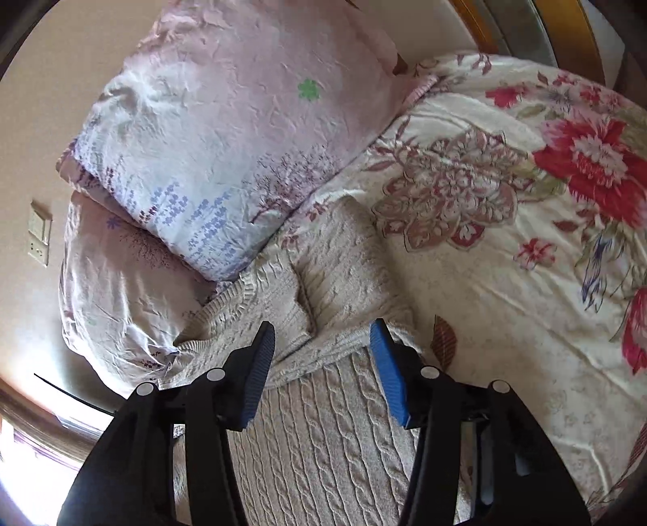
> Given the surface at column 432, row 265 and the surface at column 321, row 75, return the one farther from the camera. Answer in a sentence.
Depth comparison of the surface at column 432, row 265 and the surface at column 321, row 75: the farther is the surface at column 321, row 75.
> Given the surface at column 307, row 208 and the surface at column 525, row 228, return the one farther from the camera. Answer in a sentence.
Depth comparison of the surface at column 307, row 208 and the surface at column 525, row 228: the farther is the surface at column 307, row 208.
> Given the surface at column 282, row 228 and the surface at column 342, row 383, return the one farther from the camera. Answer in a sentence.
Depth comparison of the surface at column 282, row 228 and the surface at column 342, row 383: the farther is the surface at column 282, row 228.
